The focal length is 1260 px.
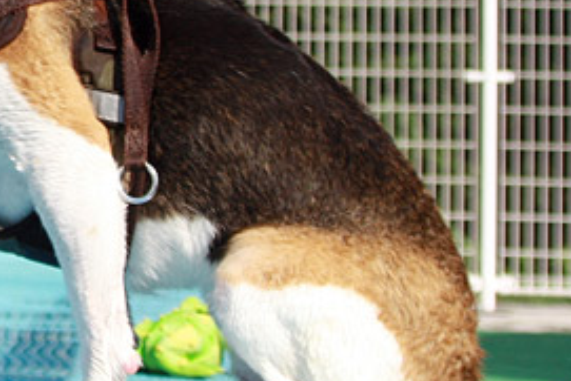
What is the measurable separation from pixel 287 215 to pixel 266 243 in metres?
0.08

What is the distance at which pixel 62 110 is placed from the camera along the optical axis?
2.48 meters

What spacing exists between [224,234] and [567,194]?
5723 millimetres

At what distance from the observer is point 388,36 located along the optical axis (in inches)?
323

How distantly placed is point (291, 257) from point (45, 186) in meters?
0.50

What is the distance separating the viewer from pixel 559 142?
804 cm

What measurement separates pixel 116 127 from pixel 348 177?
0.48 metres

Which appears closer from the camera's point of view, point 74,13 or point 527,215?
point 74,13

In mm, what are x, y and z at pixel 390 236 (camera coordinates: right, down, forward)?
(210, 94, 2557)

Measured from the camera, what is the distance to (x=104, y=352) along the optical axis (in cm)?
244

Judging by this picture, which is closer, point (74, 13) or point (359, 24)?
point (74, 13)

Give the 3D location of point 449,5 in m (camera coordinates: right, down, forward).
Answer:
(1.03, -1.17, 8.18)

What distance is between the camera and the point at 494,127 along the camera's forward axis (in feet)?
26.4

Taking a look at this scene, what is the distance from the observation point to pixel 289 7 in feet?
26.9

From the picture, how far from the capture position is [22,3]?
2513 mm

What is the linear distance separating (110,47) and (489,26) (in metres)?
5.80

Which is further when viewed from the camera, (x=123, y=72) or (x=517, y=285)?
(x=517, y=285)

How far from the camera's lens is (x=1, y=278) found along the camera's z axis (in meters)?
7.08

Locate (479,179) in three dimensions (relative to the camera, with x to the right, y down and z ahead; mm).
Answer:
(1203, -62, 8050)

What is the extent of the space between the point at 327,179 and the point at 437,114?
224 inches

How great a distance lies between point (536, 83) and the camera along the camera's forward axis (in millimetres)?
8156
